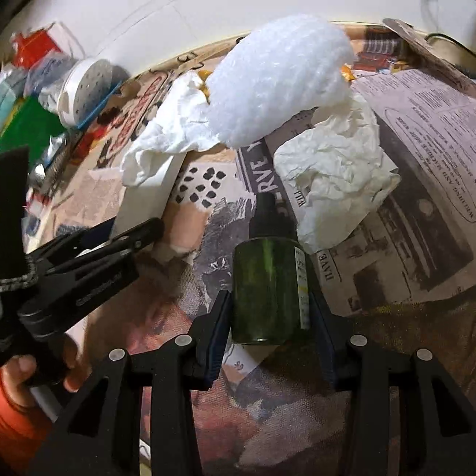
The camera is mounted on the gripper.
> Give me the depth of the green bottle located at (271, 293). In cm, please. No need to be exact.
10 cm, roughly.
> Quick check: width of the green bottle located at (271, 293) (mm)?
Something like 37 mm.
